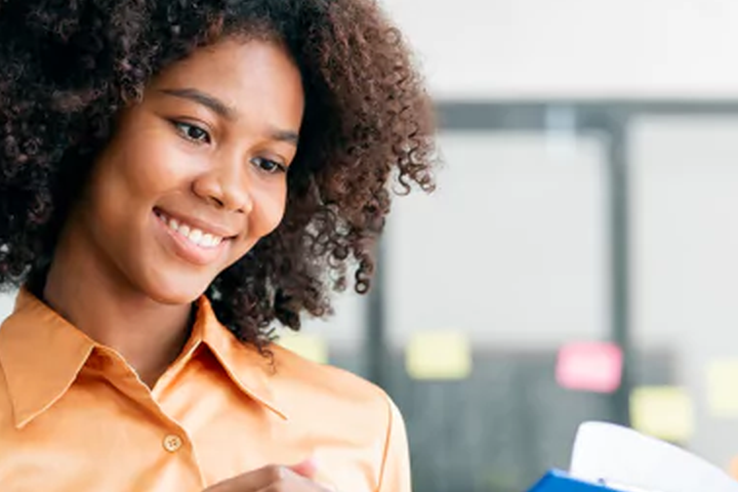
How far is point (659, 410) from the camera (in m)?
4.242
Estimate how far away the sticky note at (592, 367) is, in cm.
424.6
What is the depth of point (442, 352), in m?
4.223
